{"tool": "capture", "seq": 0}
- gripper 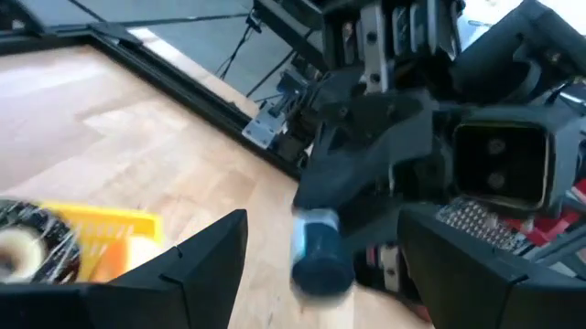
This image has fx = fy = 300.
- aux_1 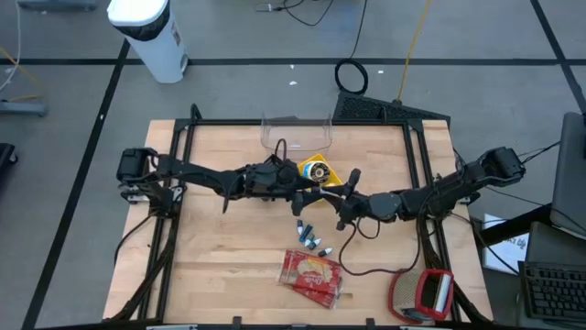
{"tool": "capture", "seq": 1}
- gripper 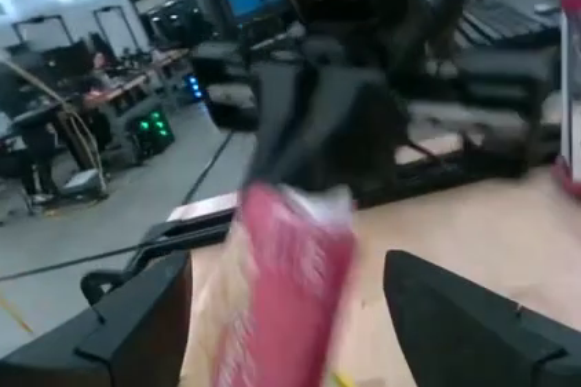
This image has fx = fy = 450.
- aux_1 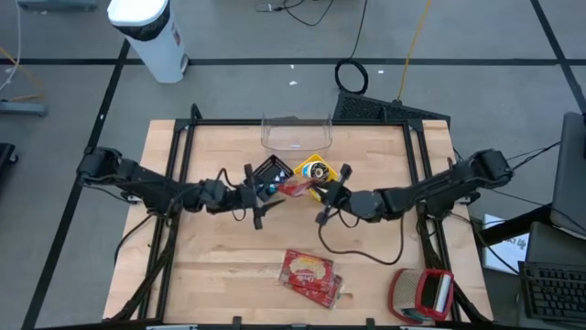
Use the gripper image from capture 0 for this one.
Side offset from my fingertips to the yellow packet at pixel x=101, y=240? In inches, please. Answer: 6.4 inches left
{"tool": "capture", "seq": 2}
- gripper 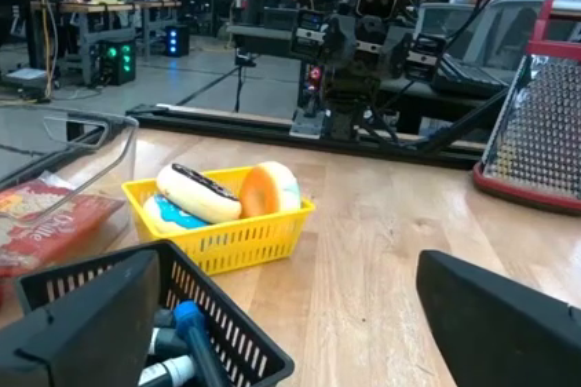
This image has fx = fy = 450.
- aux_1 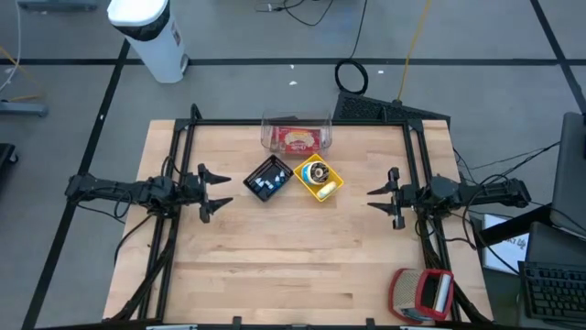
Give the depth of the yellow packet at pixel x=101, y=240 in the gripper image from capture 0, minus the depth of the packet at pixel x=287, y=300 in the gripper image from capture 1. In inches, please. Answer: 3.9 inches
